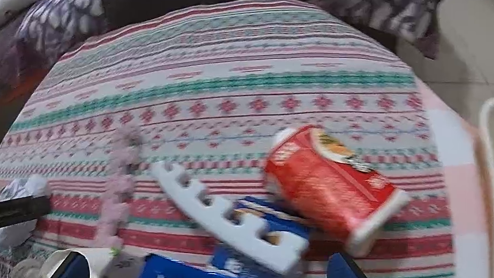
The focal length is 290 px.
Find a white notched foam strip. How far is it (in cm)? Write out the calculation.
Location: (228, 225)
Opposite edges: (212, 235), (232, 201)
Apparent size = √((232 − 212)² + (235 − 201)²) = 39 px
Actual size ≈ 2.6 cm
Distance = focal length × actual size / apparent size = 290 × 2.6 / 39 = 19.3 cm
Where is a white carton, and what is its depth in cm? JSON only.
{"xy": [96, 276], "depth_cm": 15.1}
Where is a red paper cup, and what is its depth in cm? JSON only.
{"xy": [329, 187], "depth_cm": 15.8}
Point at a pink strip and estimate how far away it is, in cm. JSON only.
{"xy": [119, 191], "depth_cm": 26.9}
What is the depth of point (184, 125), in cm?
27.7
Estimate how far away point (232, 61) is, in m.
0.296
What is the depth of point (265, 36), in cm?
30.4
